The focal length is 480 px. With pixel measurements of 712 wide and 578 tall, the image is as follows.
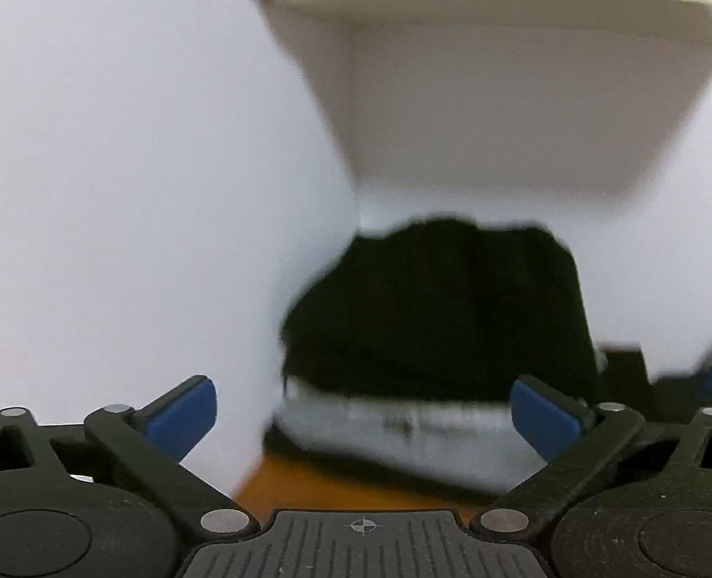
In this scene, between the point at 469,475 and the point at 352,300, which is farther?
the point at 352,300

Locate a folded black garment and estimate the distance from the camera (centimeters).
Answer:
(437, 315), 50.5 centimeters

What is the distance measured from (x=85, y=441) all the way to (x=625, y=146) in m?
0.653

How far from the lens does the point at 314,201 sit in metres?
0.555

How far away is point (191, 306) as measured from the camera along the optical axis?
0.377 meters

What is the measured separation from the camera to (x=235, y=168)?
0.412 m

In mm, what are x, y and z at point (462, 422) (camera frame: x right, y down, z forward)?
(105, 134, 460)

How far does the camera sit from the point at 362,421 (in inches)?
19.26

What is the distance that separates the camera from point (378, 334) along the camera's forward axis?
1.589ft

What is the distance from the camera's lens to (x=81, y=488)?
0.067 metres

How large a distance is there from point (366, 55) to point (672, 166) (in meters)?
0.449

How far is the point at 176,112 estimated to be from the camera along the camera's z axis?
13.14 inches

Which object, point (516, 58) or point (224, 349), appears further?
point (516, 58)

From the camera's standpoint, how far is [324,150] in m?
0.561

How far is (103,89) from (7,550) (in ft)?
0.982

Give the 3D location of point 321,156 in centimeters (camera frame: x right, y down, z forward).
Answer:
(-4.1, -15.7, 55.8)

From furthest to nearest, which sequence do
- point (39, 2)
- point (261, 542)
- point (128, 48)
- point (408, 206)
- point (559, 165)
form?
point (408, 206) > point (559, 165) > point (128, 48) > point (39, 2) > point (261, 542)

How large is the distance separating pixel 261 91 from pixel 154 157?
154mm
